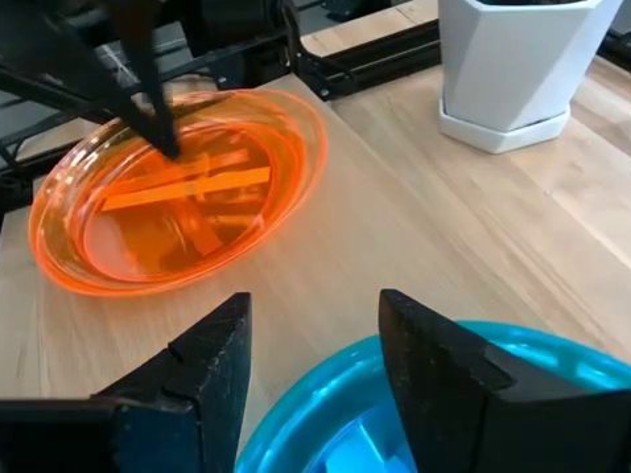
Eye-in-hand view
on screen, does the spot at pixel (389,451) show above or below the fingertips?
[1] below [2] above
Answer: 1
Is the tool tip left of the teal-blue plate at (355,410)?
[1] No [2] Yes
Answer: 2
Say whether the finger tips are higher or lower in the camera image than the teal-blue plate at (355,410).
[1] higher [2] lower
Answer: 1
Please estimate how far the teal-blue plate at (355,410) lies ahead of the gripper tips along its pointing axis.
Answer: 1.9 centimeters
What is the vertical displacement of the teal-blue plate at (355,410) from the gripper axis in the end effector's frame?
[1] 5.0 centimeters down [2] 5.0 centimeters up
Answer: 1
